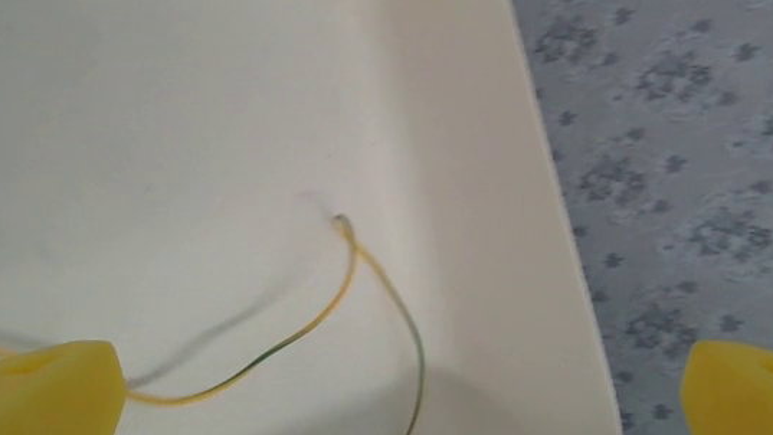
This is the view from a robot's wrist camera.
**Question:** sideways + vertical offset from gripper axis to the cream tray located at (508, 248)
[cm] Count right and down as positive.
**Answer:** (+4.7, +6.6)

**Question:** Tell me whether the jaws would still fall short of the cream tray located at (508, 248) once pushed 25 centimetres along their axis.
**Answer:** nope

